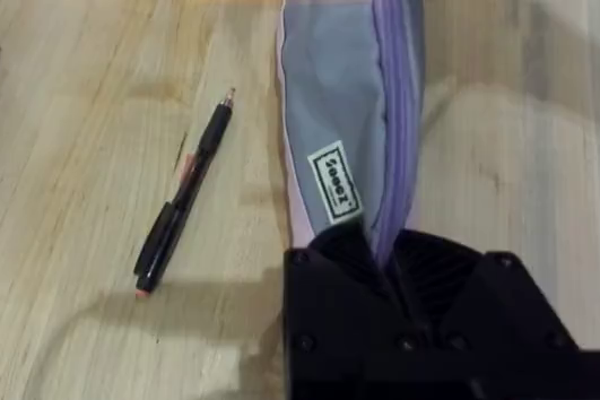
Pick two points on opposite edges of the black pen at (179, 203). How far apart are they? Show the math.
Physical size ≈ 14.5 cm
Endpoints: (139, 289), (233, 90)
Size in the image = √((233 − 139)² + (289 − 90)²) = 220 px
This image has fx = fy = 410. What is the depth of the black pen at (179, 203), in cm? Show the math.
Distance from the camera = focal length × physical size ÷ size in the image = 410 × 14.5 ÷ 220 = 27.0 cm
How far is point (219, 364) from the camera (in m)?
0.23
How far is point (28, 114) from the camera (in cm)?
27.0
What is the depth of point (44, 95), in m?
0.28
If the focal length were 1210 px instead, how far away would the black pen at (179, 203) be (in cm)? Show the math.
Distance from the camera = focal length × physical size ÷ size in the image = 1210 × 14.5 ÷ 220 = 79.8 cm
